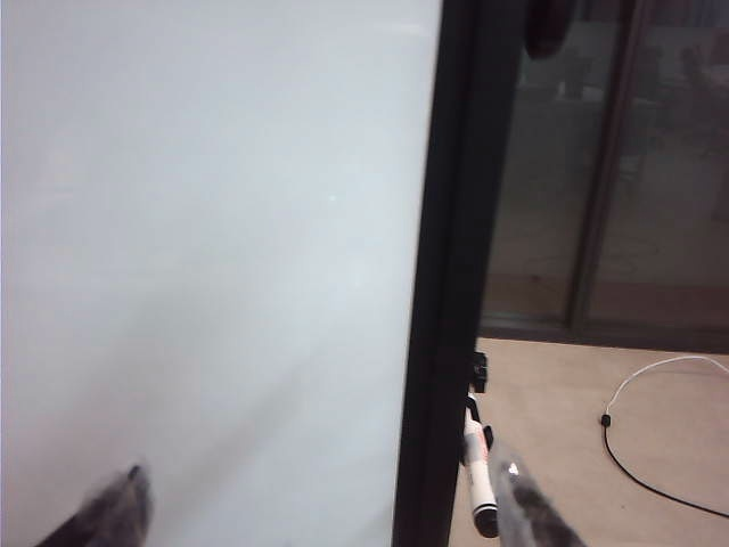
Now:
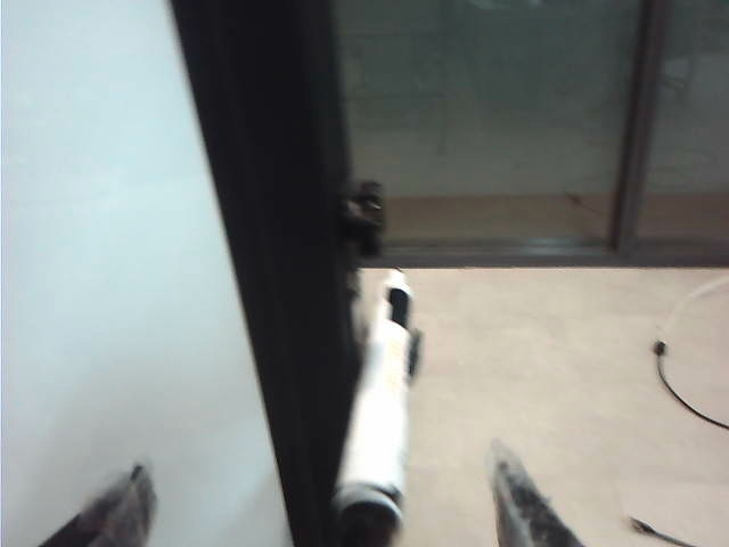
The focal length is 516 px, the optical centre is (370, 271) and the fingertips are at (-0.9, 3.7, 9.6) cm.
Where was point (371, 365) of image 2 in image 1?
[472, 447]
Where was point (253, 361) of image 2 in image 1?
[399, 440]
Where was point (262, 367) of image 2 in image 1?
[403, 443]
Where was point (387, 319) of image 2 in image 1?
[471, 419]
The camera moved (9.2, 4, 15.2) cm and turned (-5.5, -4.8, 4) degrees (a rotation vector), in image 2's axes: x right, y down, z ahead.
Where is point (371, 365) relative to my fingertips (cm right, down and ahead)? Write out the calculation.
In image 1: (472, 447)
Lens distortion: small
With the camera's turn undone = (472, 447) rotated by (5.5, 4.8, -4) degrees = (525, 387)
Shift in x = 525 - 371 = 154 px
Pixels from centre = 525 - 370 = 155 px
Depth = (focal length × move right - pixels from centre × move ahead) / shift = (516 × 9.2 - 155 × 15.2) / 154 = (4747.2 - 2356) / 154 = 2391.2 / 154 = 15.5 cm
Right of the camera = (x - centre x) × depth / focal length = (371 - 370) × 15.5 / 516 = 0.0 cm
Down from the camera = (y - centre y) × depth / focal length = (365 - 271) × 15.5 / 516 = 2.8 cm
From the fingertips = (right, down, depth) - fingertips = (0.0, 2.8, 15.5) - (-0.9, 3.7, 9.6) = (0.9, -0.9, 5.9) cm
If I closed now, would that point be between the fingertips? no
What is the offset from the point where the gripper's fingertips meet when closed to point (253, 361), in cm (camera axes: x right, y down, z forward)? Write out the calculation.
In image 1: (399, 440)
Lens distortion: small
With the camera's turn undone = (399, 440) rotated by (5.5, 4.8, -4) degrees = (451, 384)
Shift in x = 451 - 253 = 198 px
Pixels from centre = 451 - 370 = 81 px
Depth = (focal length × move right - pixels from centre × move ahead) / shift = (516 × 9.2 - 81 × 15.2) / 198 = (4747.2 - 1231.2) / 198 = 3516 / 198 = 17.8 cm
Right of the camera = (x - centre x) × depth / focal length = (253 - 370) × 17.8 / 516 = -4.0 cm
Down from the camera = (y - centre y) × depth / focal length = (361 - 271) × 17.8 / 516 = 3.1 cm
From the fingertips = (right, down, depth) - fingertips = (-4.0, 3.1, 17.8) - (-0.9, 3.7, 9.6) = (-3.1, -0.6, 8.2) cm
If I closed now, would that point be between the fingertips? no
